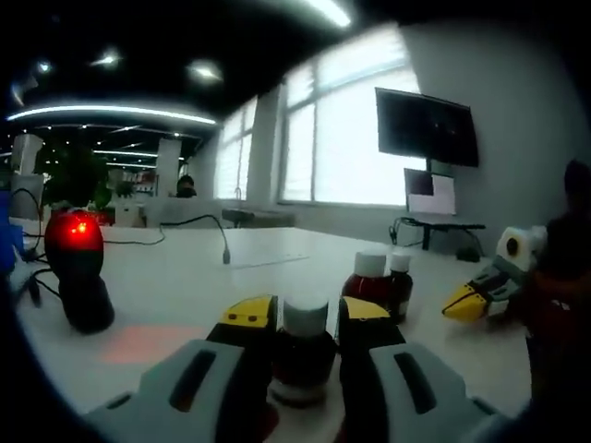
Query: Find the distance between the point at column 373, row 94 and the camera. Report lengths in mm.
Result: 1456
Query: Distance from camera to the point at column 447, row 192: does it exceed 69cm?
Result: yes
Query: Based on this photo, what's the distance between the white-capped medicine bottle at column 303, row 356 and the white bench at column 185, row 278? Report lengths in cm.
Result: 32.3
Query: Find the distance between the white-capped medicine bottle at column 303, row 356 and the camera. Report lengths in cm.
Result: 9.6
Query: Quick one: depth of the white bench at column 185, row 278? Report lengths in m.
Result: 0.320
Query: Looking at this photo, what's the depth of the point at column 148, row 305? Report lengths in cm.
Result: 19.0
